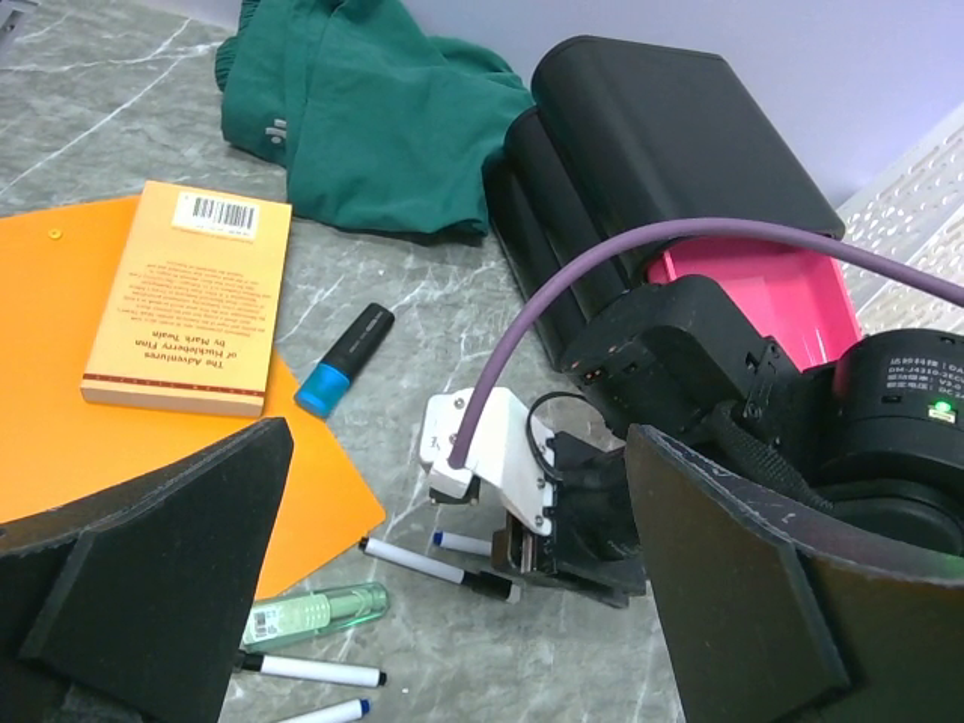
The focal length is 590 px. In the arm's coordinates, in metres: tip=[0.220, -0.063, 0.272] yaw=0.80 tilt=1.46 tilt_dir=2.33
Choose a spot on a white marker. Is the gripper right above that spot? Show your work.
White marker: at (487, 583)
Going straight down, the gripper lands at: (321, 608)
Gap right in the image ≈ 0.104 m
Gap up in the image ≈ 0.023 m
Image right, in the arm's axes = (cos(yaw), sin(yaw)) = (cos(0.80), sin(0.80)) = (0.697, 0.717)
Image up, in the arm's axes = (-sin(yaw), cos(yaw)) = (-0.717, 0.697)
Move = gap right · image right + gap up · image up = 0.104 · (0.697, 0.717) + 0.023 · (-0.717, 0.697) = (0.056, 0.091) m
Goal = tip + move = (0.220, -0.063) + (0.056, 0.091) = (0.276, 0.028) m
Distance to move = √(0.056² + 0.091²) = 0.107 m
Lined up (within 0.02 m)? 0.107 ≥ 0.02, so no
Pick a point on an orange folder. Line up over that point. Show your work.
Orange folder: at (68, 448)
Going straight down, the gripper lands at: (321, 608)
Gap right in the image ≈ -0.161 m
Gap up in the image ≈ 0.080 m
Image right, in the arm's axes = (cos(yaw), sin(yaw)) = (cos(0.80), sin(0.80)) = (0.697, 0.717)
Image up, in the arm's axes = (-sin(yaw), cos(yaw)) = (-0.717, 0.697)
Move = gap right · image right + gap up · image up = -0.161 · (0.697, 0.717) + 0.080 · (-0.717, 0.697) = (-0.170, -0.060) m
Goal = tip + move = (0.220, -0.063) + (-0.170, -0.060) = (0.050, -0.123) m
Distance to move = √((-0.170)² + (-0.060)²) = 0.180 m
Lined up to begin with (within 0.02 m)? 0.180 ≥ 0.02, so no
